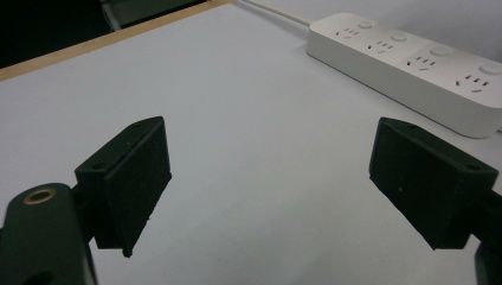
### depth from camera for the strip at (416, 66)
It's about 22.9cm away.

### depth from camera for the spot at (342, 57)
It's about 27.6cm away.

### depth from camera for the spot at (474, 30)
It's about 32.6cm away.

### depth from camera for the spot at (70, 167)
It's about 22.6cm away.

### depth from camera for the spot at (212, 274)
It's about 15.4cm away.

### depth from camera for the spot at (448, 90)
It's about 20.4cm away.

